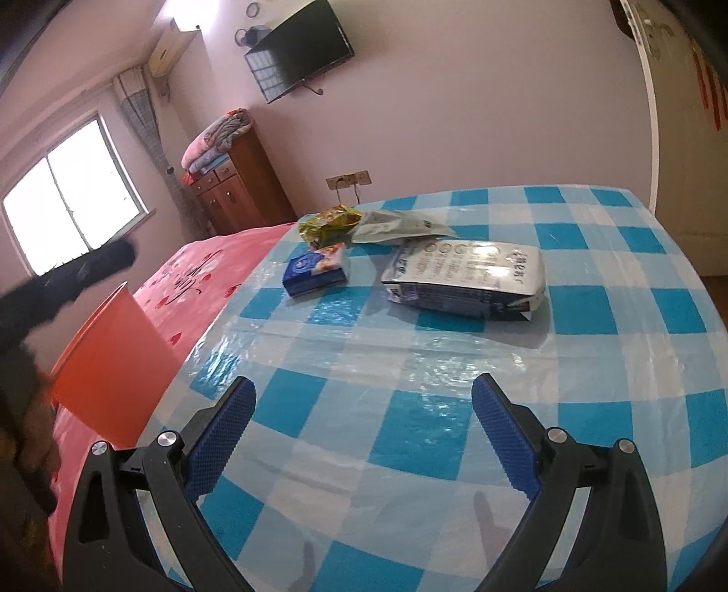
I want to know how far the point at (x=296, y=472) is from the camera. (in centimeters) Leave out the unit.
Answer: 16.2
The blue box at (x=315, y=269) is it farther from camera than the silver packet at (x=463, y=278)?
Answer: yes
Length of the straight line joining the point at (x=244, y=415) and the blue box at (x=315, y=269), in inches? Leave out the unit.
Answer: 8.5
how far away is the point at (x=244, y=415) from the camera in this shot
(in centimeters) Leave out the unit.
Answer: 10.0
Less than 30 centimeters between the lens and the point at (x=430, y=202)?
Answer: no
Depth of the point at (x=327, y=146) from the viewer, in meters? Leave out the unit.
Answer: 1.583
